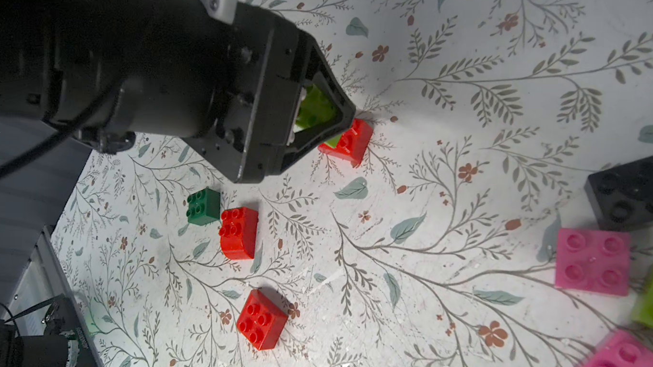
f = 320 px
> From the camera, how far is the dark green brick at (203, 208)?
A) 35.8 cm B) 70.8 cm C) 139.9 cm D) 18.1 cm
A
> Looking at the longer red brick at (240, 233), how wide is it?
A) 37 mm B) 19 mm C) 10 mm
A
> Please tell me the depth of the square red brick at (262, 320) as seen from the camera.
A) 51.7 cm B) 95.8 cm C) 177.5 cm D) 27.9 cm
D
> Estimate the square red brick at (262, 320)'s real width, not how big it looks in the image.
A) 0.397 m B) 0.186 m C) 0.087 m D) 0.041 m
D
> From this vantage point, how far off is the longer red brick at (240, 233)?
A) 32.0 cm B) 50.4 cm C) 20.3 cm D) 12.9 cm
A
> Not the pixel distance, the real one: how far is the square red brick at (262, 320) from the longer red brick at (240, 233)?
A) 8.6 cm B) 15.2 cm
A
